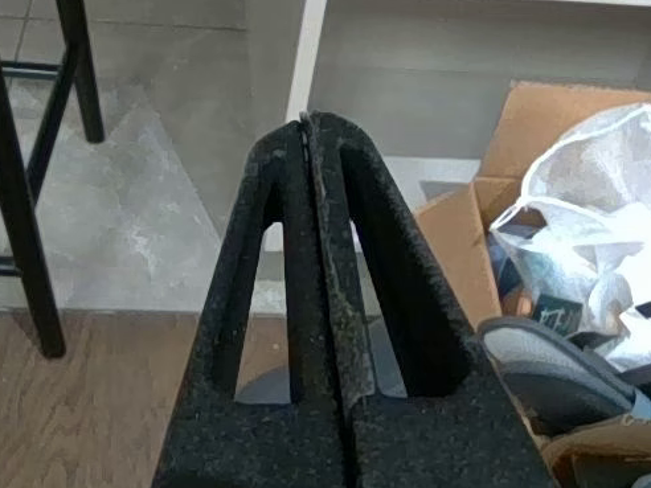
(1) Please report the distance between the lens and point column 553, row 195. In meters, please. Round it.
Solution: approx. 0.86 meters
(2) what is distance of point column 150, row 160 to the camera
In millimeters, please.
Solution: approx. 1206 millimeters
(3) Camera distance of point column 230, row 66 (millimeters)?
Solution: approx. 1386 millimeters
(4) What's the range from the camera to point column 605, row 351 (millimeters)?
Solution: approx. 813 millimeters
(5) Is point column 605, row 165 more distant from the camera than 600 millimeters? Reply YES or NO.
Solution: YES
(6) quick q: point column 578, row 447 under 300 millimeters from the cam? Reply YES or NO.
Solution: NO
